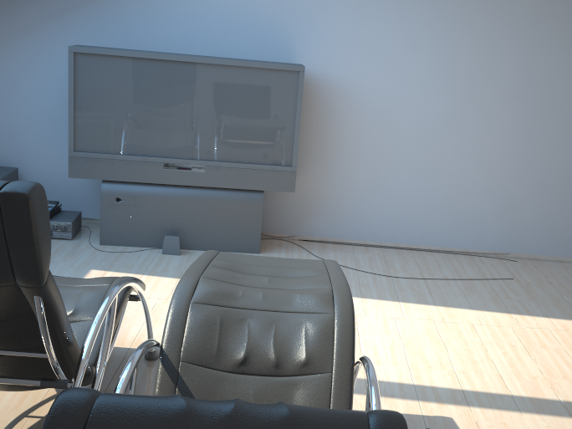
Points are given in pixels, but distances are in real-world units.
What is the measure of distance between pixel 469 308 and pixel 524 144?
1.74 metres

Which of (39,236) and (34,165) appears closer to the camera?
(39,236)

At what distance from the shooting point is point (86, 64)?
17.7 feet

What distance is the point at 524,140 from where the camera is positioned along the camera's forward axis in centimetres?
596

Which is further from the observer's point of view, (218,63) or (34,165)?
(34,165)

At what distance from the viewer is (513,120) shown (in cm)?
592

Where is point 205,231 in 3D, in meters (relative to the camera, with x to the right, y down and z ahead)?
(-0.61, 0.13, 5.71)

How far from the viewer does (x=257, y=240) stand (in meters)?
5.75

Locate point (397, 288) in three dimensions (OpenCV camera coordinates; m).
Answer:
(0.79, 0.52, 5.23)

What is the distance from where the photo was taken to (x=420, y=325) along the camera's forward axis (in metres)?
4.57

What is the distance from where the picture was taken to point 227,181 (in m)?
5.66

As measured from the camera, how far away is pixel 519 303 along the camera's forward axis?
510 cm

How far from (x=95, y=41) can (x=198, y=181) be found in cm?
139

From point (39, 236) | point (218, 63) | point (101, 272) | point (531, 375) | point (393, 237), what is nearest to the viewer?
point (39, 236)

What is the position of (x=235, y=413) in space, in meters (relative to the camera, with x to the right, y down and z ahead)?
(-0.10, 0.41, 1.52)

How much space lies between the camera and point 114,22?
5850mm

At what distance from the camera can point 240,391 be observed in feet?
8.67

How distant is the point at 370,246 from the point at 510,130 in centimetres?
148

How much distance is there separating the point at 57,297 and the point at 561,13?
478 cm

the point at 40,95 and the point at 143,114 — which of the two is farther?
the point at 40,95

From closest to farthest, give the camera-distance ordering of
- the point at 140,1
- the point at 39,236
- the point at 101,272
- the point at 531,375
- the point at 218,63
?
the point at 39,236, the point at 531,375, the point at 101,272, the point at 218,63, the point at 140,1

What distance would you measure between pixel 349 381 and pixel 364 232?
360cm

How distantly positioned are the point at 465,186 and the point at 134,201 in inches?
105
